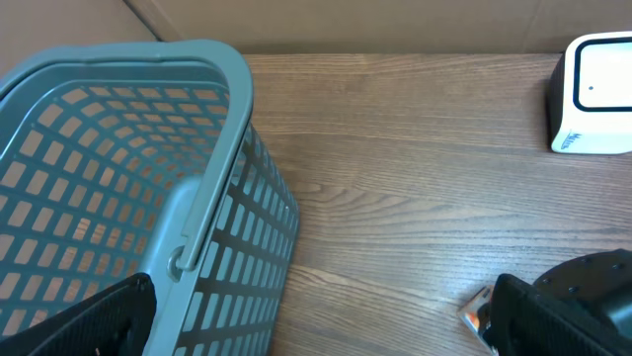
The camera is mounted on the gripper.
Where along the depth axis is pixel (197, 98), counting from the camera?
Approximately 30.8 centimeters.
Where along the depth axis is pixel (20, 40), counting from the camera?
Approximately 52.7 centimeters.
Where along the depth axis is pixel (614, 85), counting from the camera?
Approximately 35.9 centimeters.
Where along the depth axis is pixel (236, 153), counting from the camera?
Approximately 21.7 centimeters.
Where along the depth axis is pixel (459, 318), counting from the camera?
Approximately 37.8 centimeters.
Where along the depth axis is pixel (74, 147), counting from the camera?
Approximately 38.0 centimeters.
